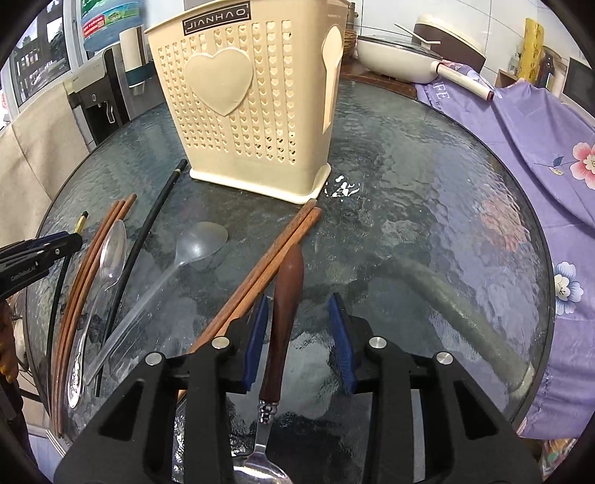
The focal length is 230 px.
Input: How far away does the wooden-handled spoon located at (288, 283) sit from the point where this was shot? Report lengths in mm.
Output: 126 millimetres.
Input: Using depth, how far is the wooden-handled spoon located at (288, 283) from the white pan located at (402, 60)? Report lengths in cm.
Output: 67.2 centimetres.
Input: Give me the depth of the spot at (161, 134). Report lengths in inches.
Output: 11.4 inches.
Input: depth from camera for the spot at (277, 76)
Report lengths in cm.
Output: 10.5 centimetres.
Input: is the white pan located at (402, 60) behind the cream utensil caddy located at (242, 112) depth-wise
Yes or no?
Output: Yes.
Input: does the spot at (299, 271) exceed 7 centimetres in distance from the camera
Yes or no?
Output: Yes.
